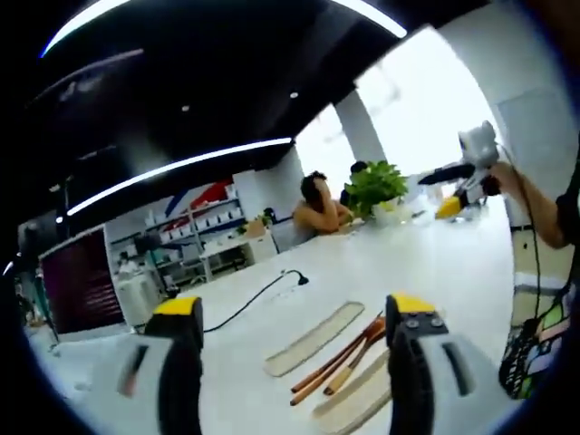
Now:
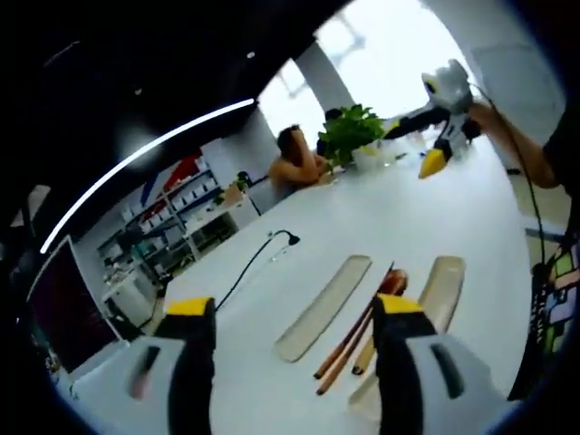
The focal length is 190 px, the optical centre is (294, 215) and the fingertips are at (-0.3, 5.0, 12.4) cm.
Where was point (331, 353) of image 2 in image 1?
[310, 374]
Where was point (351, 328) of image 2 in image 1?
[331, 359]
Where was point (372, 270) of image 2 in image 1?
[363, 316]
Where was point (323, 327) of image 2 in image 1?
[308, 355]
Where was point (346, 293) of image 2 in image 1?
[334, 332]
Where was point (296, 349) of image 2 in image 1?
[282, 368]
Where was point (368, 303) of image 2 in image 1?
[350, 342]
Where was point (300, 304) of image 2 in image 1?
[293, 335]
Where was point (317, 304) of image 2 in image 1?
[308, 337]
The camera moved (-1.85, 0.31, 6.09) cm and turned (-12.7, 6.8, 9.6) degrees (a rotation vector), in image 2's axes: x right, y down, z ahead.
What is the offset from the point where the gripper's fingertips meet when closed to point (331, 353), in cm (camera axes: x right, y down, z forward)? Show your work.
Same point in image 1: (310, 374)
Lens distortion: too large to triangulate
Depth ≈ 19.8 cm
Right of the camera ≈ 4.9 cm
Down from the camera ≈ 18.2 cm
From the fingertips = (right, down, depth) − fingertips = (4.9, 18.2, 19.8) − (-0.3, 5.0, 12.4) = (5.2, 13.2, 7.4) cm
Between the fingers? no
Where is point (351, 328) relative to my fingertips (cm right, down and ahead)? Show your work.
Same point in image 1: (331, 359)
Lens distortion: too large to triangulate
Depth ≈ 22.5 cm
Right of the camera ≈ 8.0 cm
Down from the camera ≈ 16.0 cm
From the fingertips = (right, down, depth) − fingertips = (8.0, 16.0, 22.5) − (-0.3, 5.0, 12.4) = (8.3, 11.0, 10.1) cm
Between the fingers? no
